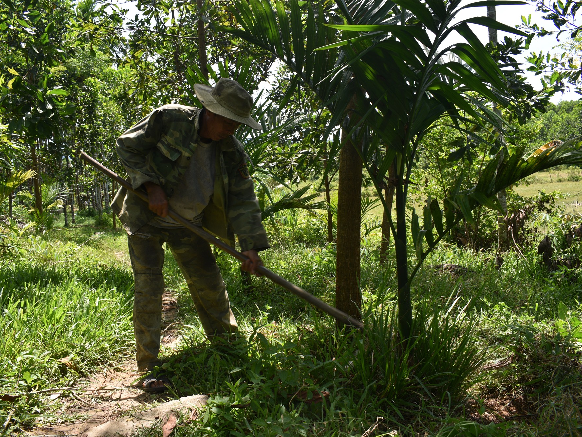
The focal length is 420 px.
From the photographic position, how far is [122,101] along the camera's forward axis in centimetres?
767

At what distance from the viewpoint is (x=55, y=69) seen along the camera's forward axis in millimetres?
7039

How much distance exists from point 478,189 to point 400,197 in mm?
403

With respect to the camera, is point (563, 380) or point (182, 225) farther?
point (182, 225)

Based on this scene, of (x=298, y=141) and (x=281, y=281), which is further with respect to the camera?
(x=298, y=141)

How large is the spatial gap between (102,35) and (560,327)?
5744 millimetres

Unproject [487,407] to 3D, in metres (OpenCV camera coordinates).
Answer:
(1.07, 1.03, 2.32)

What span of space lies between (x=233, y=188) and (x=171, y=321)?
1695 mm

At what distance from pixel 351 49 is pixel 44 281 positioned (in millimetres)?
3717

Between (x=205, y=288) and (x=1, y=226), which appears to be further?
(x=1, y=226)

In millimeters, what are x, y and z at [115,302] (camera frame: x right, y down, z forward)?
(-1590, 761, 3761)

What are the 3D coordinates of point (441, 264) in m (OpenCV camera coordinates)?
(1.78, 0.54, 5.03)

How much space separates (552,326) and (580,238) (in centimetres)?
251

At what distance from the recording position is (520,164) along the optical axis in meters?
2.16

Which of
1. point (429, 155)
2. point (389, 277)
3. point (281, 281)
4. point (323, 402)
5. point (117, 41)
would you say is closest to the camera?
point (323, 402)

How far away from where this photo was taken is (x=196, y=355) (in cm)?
293

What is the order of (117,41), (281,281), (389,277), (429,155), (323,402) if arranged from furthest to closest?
(429,155), (117,41), (389,277), (281,281), (323,402)

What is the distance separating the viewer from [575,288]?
4113mm

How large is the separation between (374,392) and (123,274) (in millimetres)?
3533

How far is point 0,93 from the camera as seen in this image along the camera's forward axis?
510 centimetres

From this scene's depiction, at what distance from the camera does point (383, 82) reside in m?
2.27

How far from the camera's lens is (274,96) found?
6.47m

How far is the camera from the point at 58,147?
881cm
